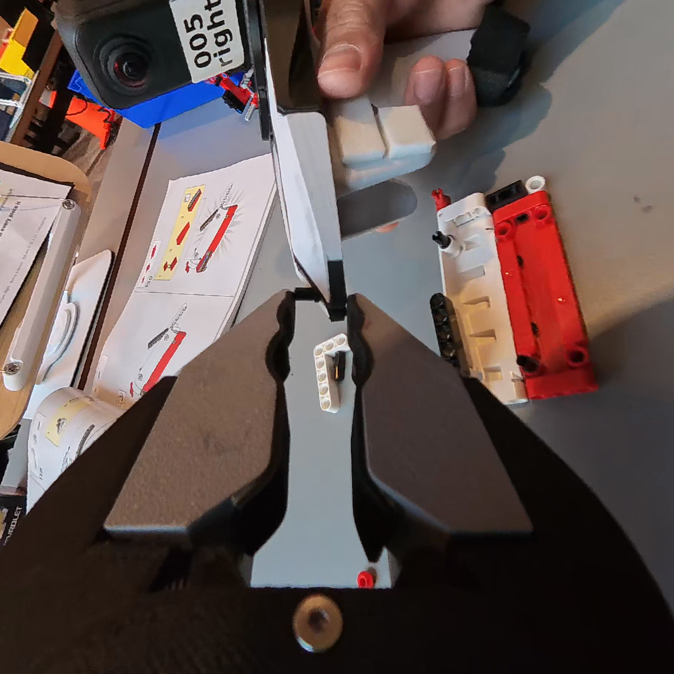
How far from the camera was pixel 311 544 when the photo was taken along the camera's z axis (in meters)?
0.207

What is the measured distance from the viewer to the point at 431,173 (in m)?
0.236

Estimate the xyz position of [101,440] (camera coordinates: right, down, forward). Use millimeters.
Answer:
(-45, 20, 77)

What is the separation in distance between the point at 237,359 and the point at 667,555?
0.143m

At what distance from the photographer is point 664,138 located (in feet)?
0.550

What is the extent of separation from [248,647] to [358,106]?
160mm

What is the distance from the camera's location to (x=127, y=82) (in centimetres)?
19.0

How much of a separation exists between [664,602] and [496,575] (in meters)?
0.021

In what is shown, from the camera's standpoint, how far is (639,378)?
0.148 meters

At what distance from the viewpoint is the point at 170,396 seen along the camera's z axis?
0.289ft

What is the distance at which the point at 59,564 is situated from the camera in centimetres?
5.8

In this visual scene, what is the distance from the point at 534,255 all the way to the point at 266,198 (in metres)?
0.224

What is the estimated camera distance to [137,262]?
46.4 cm

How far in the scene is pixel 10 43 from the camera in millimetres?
1779

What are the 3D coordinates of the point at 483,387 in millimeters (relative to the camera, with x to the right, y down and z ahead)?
(32, 11, 93)

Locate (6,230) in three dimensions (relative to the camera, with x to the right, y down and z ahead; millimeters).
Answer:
(-348, -113, 420)
